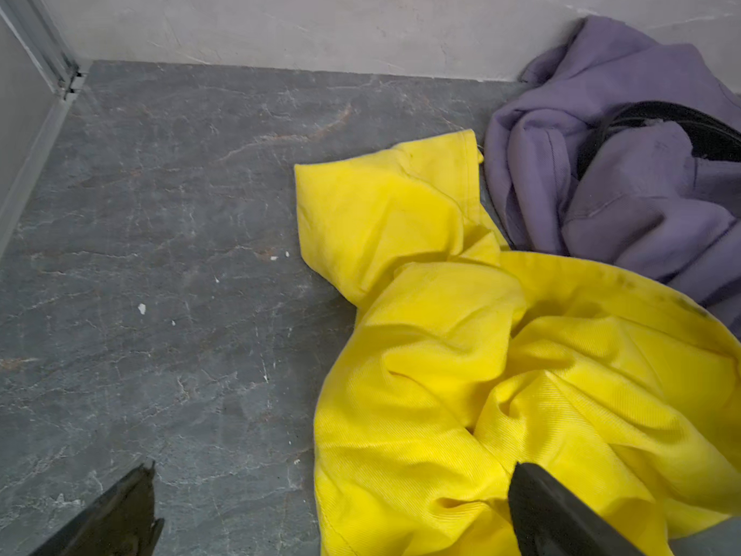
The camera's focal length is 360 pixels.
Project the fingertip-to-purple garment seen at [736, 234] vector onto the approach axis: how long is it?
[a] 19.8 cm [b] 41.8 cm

[a] 19.8 cm

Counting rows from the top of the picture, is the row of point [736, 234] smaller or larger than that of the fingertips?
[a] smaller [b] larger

[a] smaller

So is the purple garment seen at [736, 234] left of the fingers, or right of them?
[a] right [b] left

[a] right

